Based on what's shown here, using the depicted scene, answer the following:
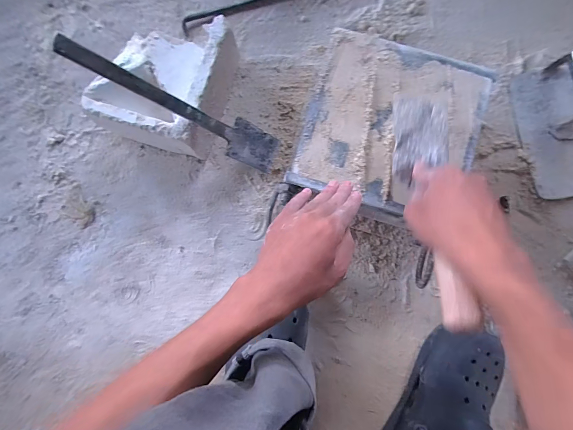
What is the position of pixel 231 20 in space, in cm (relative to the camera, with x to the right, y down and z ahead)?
(-9.9, -35.3, 57.0)

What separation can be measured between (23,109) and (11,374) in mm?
456

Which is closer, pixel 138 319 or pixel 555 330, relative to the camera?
pixel 555 330

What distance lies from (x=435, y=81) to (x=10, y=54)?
0.752 m

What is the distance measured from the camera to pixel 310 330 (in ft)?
1.655

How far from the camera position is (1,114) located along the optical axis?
573mm

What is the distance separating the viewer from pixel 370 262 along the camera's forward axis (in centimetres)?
53.5

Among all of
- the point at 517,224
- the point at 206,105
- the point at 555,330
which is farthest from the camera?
the point at 517,224

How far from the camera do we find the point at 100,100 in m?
0.468

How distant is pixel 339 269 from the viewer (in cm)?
30.6

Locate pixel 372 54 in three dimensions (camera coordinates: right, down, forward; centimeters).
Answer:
(11.7, -21.9, 43.0)

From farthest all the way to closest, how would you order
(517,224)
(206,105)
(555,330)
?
(517,224) → (206,105) → (555,330)

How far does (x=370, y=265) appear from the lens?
534 mm

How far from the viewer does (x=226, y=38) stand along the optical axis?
1.562 feet

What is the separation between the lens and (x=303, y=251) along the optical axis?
288mm

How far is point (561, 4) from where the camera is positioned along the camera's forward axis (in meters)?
0.578

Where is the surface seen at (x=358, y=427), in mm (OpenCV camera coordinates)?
(115, 340, 505)

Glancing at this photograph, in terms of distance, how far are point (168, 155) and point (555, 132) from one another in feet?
2.211

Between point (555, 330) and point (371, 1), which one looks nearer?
point (555, 330)

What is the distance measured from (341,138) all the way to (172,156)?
11.74 inches

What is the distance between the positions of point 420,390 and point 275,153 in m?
0.433

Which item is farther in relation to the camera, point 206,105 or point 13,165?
point 13,165

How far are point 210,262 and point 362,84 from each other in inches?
14.09
